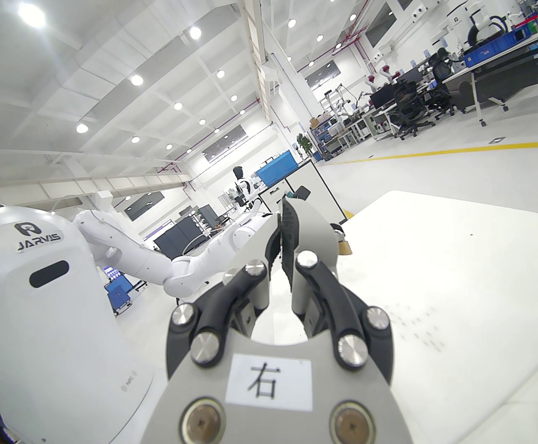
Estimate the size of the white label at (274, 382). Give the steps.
Actual span ≈ 2.4 cm
Edges: (228, 378), (312, 386)
Apparent span = √((312 − 228)² + (386 − 378)²) = 84 px
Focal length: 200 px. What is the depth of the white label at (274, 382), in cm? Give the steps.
Depth = focal length × actual span ÷ apparent span = 200 × 2.4 ÷ 84 = 5.7 cm
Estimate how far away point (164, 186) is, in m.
6.61
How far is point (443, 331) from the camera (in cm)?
28.3
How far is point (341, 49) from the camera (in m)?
6.71
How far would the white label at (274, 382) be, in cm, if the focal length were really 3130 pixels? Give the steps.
Depth = focal length × actual span ÷ apparent span = 3130 × 2.4 ÷ 84 = 89.4 cm
